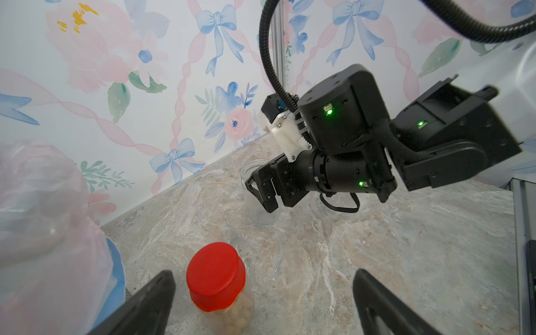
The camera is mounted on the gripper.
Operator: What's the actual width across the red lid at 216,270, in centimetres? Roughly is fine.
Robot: around 7 cm
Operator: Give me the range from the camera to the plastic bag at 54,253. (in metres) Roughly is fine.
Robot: around 0.10 m
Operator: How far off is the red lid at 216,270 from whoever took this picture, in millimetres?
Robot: around 222 mm
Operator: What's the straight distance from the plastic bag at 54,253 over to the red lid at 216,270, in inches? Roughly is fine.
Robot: around 6 in
